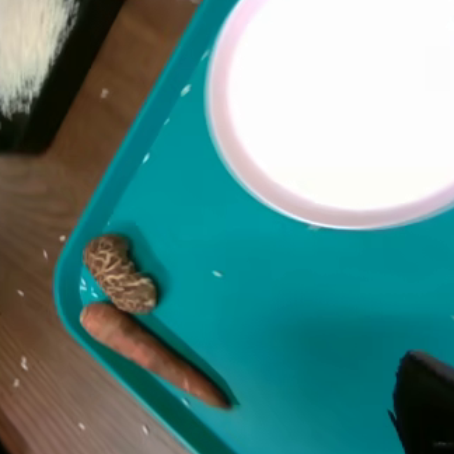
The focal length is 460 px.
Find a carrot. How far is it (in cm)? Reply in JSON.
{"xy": [114, 328], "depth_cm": 32.7}
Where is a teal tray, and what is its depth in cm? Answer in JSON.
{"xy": [328, 299], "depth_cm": 28.6}
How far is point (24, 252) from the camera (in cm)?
40.6
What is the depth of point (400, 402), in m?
0.094
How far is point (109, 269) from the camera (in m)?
0.328
